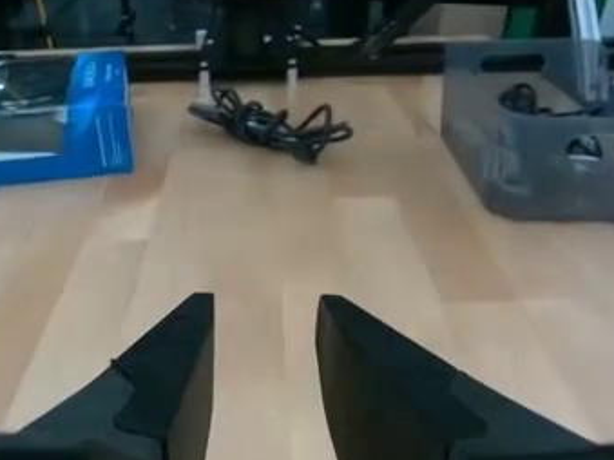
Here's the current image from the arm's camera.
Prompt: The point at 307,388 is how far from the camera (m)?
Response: 0.308 meters

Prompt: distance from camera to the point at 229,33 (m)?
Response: 0.690 meters

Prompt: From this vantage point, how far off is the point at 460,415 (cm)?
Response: 6.6 centimeters

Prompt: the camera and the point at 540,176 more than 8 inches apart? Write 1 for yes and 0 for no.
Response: 1

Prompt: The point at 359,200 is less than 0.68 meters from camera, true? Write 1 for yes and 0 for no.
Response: 1

